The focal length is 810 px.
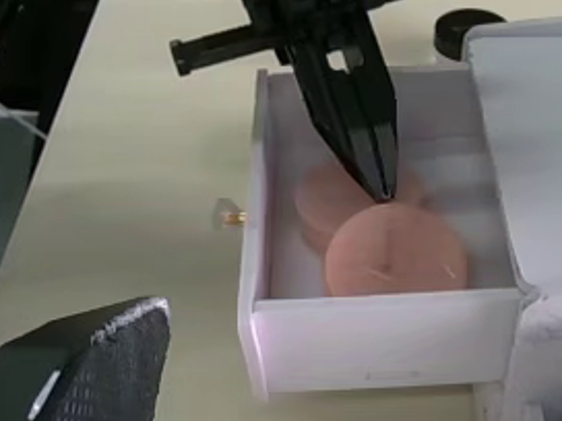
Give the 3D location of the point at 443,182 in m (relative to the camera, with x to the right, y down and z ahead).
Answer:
(0.073, -0.013, 0.363)

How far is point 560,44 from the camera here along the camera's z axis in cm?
36.0

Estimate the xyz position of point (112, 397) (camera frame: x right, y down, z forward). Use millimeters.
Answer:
(-16, 18, 79)

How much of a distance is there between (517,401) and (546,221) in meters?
0.069

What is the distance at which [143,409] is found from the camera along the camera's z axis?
90 mm

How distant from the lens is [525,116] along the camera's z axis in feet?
1.055

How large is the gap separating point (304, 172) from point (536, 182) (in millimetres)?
110

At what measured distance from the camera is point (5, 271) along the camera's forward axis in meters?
0.444

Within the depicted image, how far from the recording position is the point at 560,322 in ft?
0.856

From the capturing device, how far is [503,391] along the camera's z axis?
29.5 cm

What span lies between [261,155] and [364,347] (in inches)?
3.61

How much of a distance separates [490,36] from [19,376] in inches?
13.06

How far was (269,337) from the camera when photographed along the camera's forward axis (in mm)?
282

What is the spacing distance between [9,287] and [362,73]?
0.226 m

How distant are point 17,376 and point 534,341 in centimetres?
22.8

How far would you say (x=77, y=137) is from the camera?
1.738ft

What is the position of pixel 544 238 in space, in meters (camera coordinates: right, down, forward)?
(0.090, 0.009, 0.270)

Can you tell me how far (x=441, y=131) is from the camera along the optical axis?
37.6 cm
